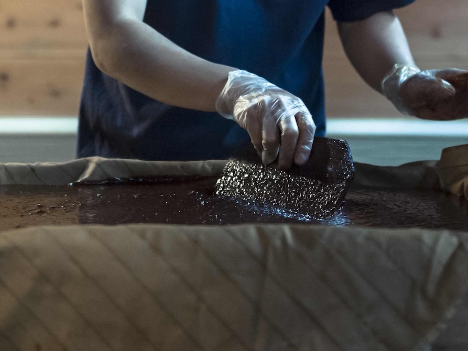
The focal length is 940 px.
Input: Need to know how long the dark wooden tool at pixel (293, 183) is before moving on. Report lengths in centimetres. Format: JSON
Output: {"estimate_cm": 18}
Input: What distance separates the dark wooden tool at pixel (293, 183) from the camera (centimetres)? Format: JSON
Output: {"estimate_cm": 127}
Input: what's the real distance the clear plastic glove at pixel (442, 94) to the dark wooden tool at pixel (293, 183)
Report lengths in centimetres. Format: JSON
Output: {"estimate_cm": 35}
